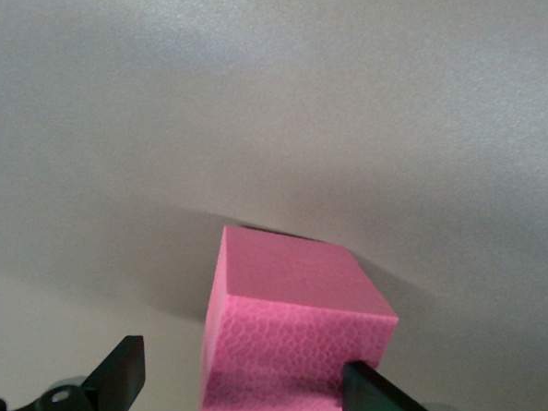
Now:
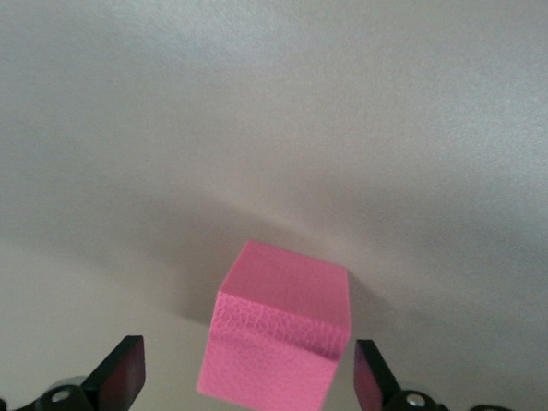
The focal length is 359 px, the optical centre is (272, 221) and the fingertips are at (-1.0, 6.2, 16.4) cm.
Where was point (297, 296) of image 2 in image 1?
[319, 287]
